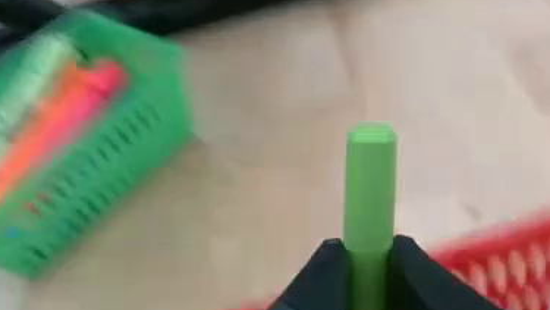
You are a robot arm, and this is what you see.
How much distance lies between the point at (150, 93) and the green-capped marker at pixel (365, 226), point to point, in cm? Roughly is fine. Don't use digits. twenty-one centimetres
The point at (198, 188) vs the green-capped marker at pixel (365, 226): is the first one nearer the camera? no
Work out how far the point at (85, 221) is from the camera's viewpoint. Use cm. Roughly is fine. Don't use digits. twenty-seven centimetres
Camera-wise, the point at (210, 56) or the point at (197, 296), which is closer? the point at (197, 296)
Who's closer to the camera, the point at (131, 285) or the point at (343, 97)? the point at (131, 285)
